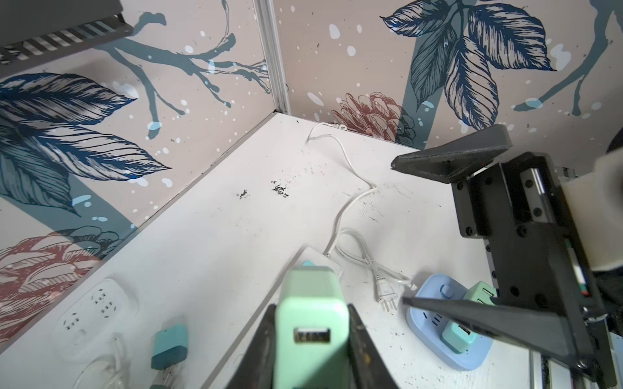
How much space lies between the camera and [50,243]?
1.341 ft

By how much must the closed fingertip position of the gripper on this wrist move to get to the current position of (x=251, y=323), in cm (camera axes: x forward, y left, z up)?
(26.0, 9.3, -15.1)

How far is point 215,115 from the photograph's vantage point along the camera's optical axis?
2.048ft

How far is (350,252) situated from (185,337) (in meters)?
0.30

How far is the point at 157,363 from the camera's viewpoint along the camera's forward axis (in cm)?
31.2

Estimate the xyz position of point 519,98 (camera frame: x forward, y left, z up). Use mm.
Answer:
(453, -434, 177)

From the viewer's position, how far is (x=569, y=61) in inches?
15.14

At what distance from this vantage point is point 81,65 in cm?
38.0

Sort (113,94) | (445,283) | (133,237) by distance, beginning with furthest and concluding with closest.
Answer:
(133,237) > (113,94) > (445,283)

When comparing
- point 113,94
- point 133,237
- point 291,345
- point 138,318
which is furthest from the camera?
point 133,237

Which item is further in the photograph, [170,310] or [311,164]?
[311,164]

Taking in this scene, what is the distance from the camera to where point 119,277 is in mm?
427

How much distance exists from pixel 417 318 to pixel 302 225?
251 millimetres

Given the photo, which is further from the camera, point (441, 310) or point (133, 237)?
point (133, 237)

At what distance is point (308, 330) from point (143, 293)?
0.47 m

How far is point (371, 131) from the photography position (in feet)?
2.30

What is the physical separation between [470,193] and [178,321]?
45.1 centimetres

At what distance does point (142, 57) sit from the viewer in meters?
0.45

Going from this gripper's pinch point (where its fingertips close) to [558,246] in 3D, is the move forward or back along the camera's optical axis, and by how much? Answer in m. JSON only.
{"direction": "forward", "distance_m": 0.039}

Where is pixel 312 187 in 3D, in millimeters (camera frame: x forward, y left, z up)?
(535, -7, 5)

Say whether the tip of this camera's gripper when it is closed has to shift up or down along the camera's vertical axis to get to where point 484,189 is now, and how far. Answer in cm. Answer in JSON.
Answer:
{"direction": "up", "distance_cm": 5.1}

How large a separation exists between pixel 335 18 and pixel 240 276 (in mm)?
589

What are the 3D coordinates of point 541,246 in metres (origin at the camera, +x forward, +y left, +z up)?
(0.138, -0.146, -0.034)

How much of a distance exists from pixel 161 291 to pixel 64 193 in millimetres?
250

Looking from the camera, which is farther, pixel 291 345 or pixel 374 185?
pixel 374 185

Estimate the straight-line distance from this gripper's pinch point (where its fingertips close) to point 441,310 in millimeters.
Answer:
95

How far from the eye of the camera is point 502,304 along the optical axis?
165 mm
